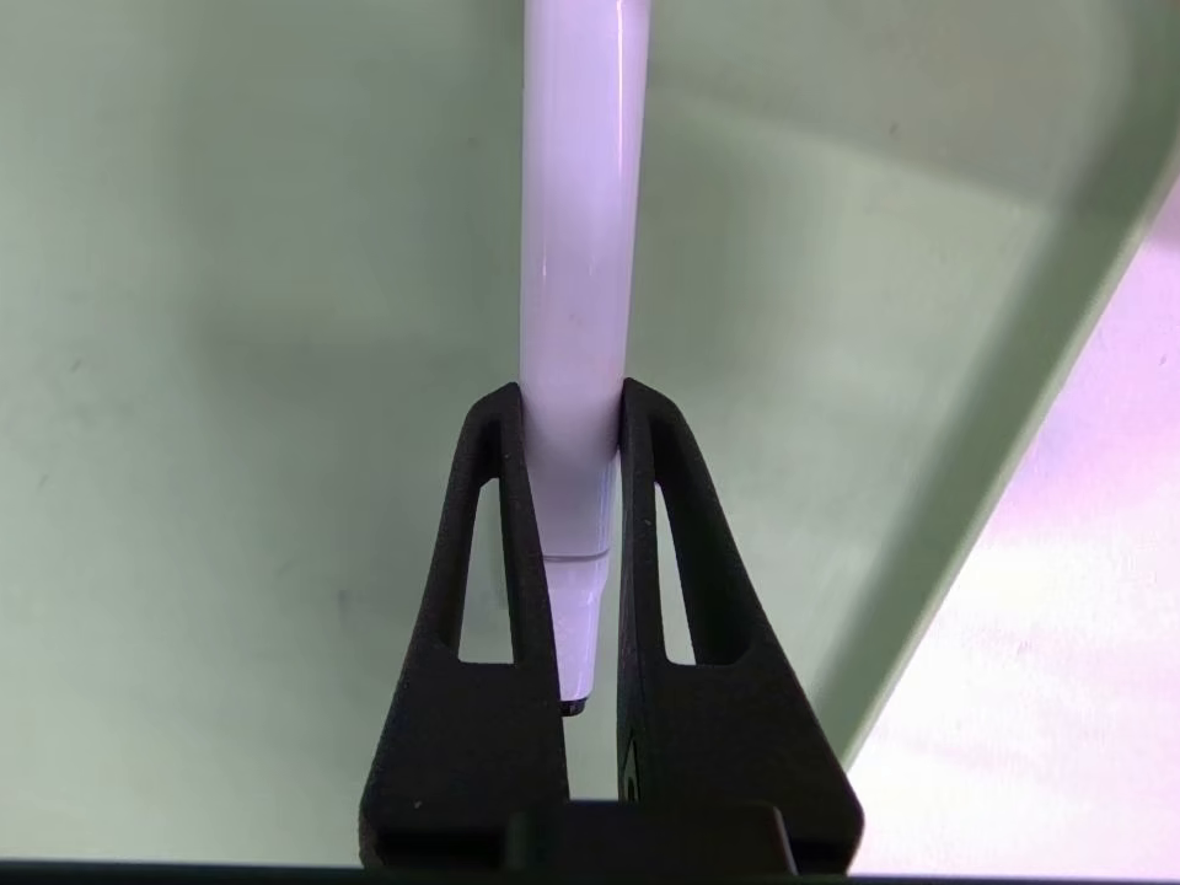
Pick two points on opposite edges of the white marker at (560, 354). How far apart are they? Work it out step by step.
Physical span ≈ 1.8 cm
Opposite edges: (520, 354), (625, 356)
Apparent span = √((625 - 520)² + (356 - 354)²) = 105 px
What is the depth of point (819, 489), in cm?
15.3
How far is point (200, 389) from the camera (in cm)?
15.2
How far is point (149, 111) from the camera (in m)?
0.135
